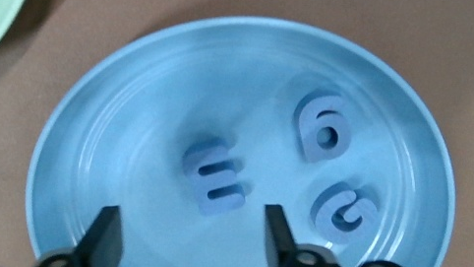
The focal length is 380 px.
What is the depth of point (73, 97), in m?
0.16
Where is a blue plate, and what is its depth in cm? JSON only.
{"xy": [229, 80], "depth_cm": 17.9}
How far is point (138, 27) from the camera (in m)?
0.18
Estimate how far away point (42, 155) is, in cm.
16.7
